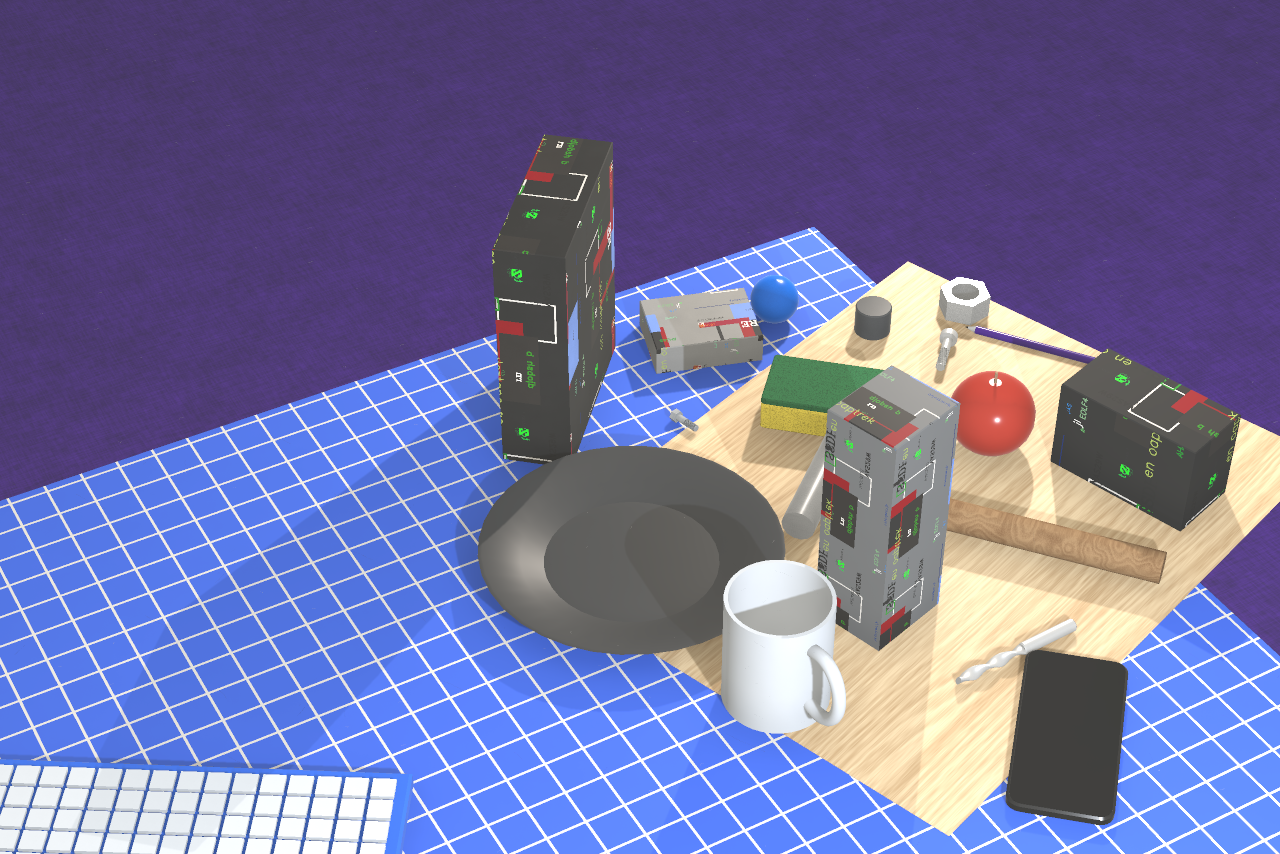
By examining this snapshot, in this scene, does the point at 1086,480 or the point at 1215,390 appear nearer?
the point at 1086,480

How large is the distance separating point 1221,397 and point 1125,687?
5.313 ft

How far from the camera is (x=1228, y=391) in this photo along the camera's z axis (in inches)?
126.74

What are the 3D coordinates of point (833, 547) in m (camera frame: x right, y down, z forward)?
(0.140, 0.087, 1.689)

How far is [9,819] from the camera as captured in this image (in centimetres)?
156.8

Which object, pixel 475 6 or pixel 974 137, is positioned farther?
pixel 475 6

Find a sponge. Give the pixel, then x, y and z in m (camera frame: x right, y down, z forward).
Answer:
(807, 392), at (0.136, -0.028, 1.893)

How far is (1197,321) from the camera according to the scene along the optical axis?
3.342 metres

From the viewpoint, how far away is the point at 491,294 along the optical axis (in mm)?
3397

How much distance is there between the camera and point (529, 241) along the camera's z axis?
1.753m

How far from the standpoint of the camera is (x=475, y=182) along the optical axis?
3622 millimetres

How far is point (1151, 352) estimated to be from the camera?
328.7 centimetres

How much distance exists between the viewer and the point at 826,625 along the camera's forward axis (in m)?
1.601

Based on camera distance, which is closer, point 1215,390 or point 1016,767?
point 1016,767

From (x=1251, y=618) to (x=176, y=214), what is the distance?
1.710 m

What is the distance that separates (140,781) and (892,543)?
54.7 cm

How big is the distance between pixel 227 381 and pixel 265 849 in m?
1.761

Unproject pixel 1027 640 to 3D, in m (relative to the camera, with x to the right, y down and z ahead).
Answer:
(0.284, 0.156, 1.705)
